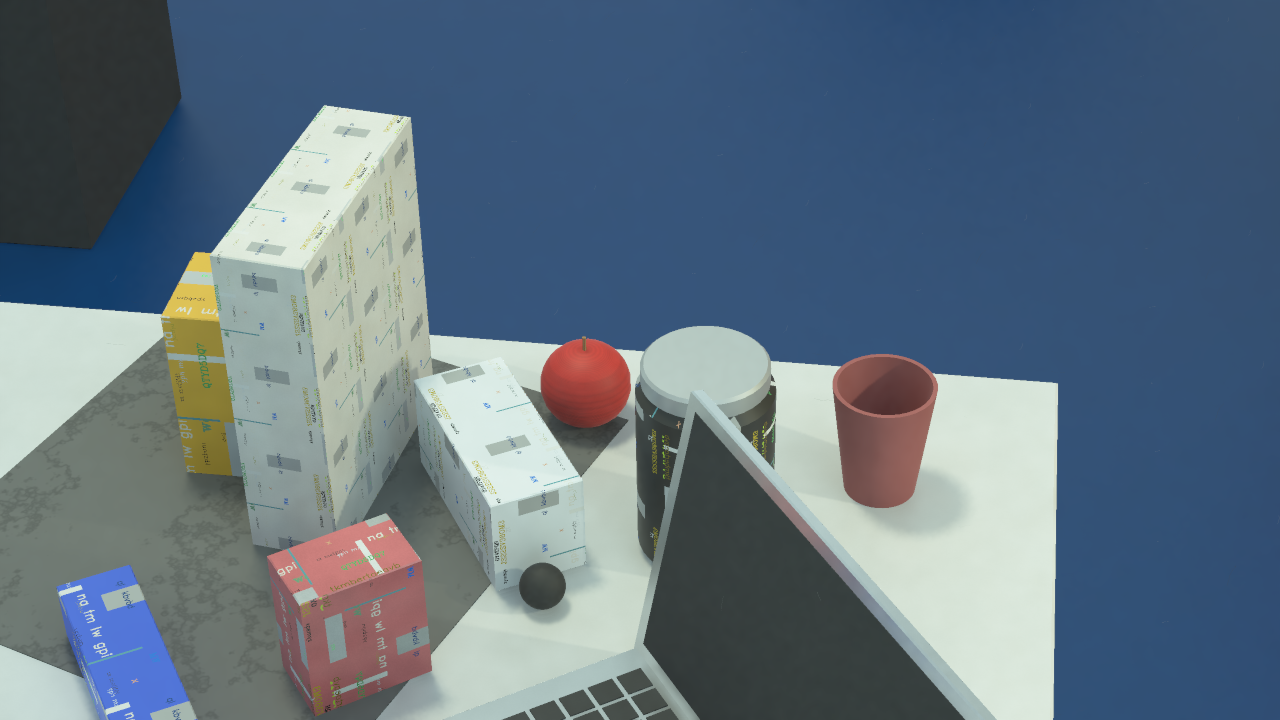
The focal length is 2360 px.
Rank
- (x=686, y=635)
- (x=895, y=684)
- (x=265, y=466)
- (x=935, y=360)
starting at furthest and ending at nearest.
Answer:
(x=935, y=360)
(x=265, y=466)
(x=686, y=635)
(x=895, y=684)

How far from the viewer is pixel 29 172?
2809 mm

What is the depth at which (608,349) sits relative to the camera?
62.66 inches

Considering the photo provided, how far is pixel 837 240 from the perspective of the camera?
285.9 centimetres

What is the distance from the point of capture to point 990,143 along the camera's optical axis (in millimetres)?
3032

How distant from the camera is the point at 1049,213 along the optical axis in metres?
2.90

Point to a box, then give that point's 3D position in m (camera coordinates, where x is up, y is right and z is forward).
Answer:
(500, 471), at (-0.069, -0.086, 1.463)

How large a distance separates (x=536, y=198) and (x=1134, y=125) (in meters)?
0.79

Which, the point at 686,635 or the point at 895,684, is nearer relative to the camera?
the point at 895,684

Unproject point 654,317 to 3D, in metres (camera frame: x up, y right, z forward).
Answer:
(0.049, 0.017, 2.738)

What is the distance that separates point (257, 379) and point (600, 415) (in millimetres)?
257

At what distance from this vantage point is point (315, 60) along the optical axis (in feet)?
10.60

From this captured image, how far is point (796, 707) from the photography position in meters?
1.26

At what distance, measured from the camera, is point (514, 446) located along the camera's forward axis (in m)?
1.48

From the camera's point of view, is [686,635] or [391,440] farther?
[391,440]

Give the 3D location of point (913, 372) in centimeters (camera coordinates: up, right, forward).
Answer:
(-0.8, 17.7, 152.9)

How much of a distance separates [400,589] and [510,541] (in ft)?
0.35

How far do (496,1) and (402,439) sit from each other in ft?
6.10
